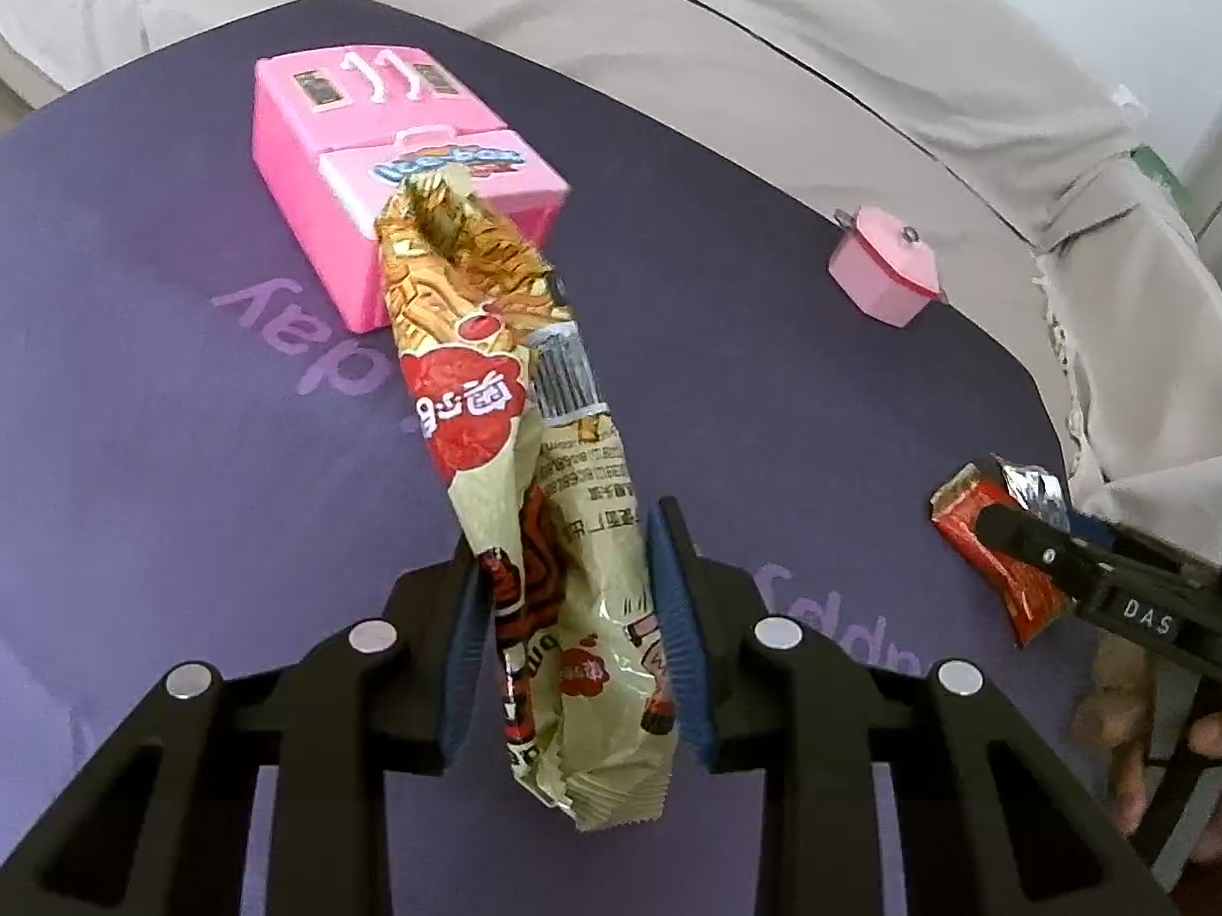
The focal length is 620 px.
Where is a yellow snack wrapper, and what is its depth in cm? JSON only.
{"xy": [516, 425], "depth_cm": 9.9}
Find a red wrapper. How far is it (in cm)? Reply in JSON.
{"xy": [1032, 600], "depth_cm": 19.5}
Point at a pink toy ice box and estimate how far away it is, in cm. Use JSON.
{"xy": [355, 118], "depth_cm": 17.5}
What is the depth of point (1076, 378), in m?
0.488
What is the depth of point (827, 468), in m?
0.219
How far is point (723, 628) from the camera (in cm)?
7.9
